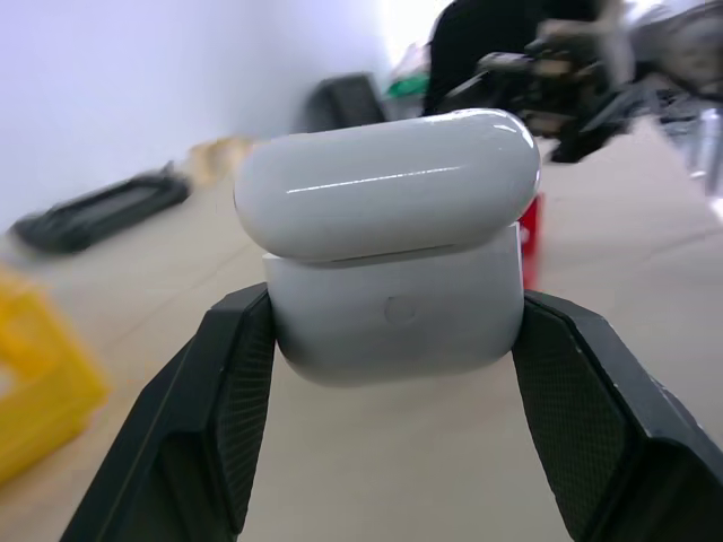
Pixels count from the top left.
What's the front-to-back distance from pixel (571, 388) to pixel (97, 228), relative to the camera? (in m) Just the number.
0.486
What's the camera's distance to pixel (278, 270)? (in m) Just the number.
0.085
How far does the camera sit from pixel (225, 479)? (in m) Just the number.
0.062
What's the depth of pixel (403, 350) in this frame? (in m) Just the number.
0.085
Please tell me the depth of pixel (331, 255) as seen from the camera. (in m) Just the number.
0.079
Any idea how far pixel (571, 388) is from pixel (502, 183)? (in m) Just the number.
0.035
Estimate the camera's range to pixel (502, 183). (in m) Just the number.
0.074
